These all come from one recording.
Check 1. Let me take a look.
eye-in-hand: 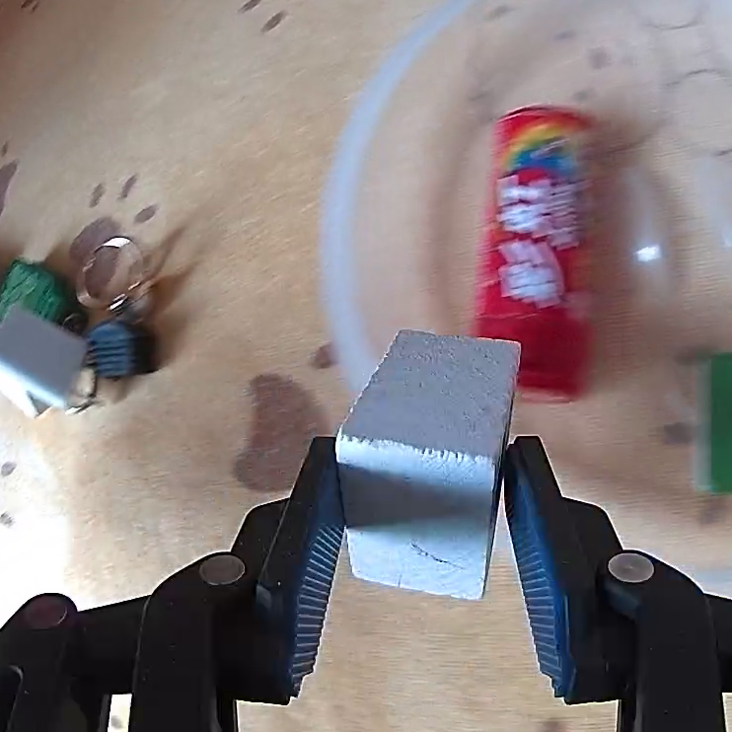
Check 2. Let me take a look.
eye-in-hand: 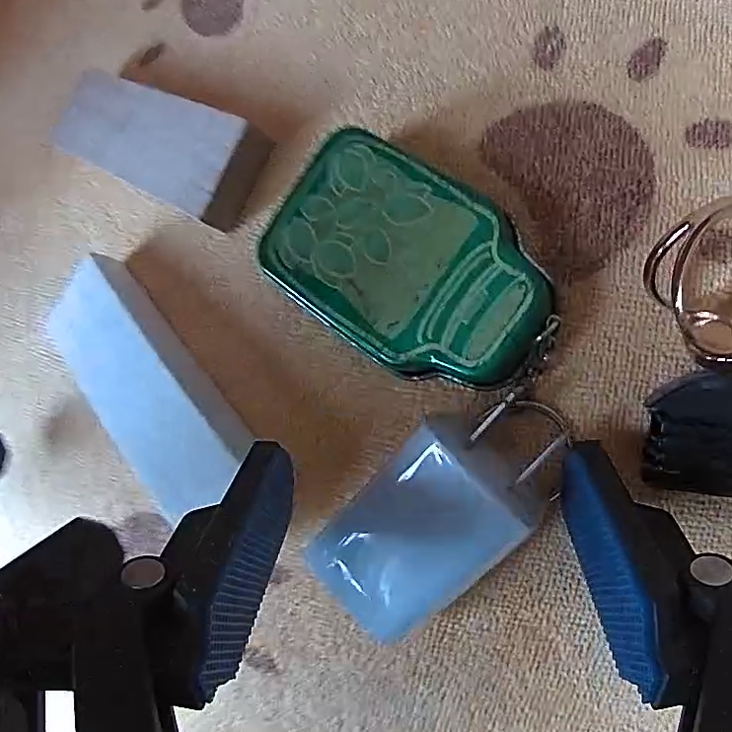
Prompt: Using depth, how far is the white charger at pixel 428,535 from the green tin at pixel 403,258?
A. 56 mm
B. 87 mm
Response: A

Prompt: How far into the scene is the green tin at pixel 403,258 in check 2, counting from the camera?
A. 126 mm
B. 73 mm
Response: A

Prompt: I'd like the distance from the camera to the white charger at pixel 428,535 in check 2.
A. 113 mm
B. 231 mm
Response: A

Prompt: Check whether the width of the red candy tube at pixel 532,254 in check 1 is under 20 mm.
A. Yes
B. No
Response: B

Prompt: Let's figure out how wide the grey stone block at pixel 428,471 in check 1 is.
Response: 30 mm

